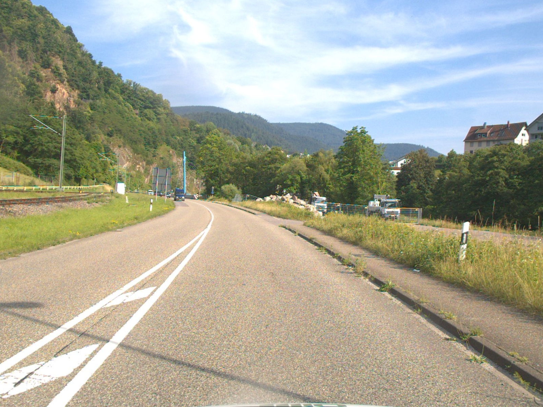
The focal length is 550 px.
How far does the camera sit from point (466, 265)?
33.1ft

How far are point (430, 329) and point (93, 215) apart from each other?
27.9m

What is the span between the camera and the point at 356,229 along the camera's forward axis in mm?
20947

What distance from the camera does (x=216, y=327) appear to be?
6.79 meters

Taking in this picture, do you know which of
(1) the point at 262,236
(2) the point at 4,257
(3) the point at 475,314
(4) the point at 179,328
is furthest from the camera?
(1) the point at 262,236

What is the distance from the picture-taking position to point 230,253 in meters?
16.0

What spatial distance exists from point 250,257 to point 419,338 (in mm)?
8956

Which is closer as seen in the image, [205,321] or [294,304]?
[205,321]

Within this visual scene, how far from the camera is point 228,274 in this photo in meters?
11.7

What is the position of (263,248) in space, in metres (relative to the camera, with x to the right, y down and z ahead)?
(-0.28, 1.41, 18.21)

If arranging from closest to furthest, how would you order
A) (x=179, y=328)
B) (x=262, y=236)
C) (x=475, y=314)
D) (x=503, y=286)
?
(x=179, y=328)
(x=475, y=314)
(x=503, y=286)
(x=262, y=236)

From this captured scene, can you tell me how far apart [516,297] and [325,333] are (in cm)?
328

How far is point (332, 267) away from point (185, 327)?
267 inches

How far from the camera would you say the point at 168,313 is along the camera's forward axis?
7561 mm

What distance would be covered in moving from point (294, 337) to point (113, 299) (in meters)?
3.46

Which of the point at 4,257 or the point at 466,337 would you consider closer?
the point at 466,337

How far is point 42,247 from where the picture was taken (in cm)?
1598

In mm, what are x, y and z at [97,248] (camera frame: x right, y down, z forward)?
(-5362, 1320, 16928)

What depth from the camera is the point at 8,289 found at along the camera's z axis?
363 inches

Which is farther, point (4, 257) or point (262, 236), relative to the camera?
point (262, 236)

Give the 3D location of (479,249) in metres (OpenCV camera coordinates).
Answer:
(4.16, 0.88, 10.98)

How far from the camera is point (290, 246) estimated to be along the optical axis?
61.4ft

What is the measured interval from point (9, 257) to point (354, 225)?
13861mm
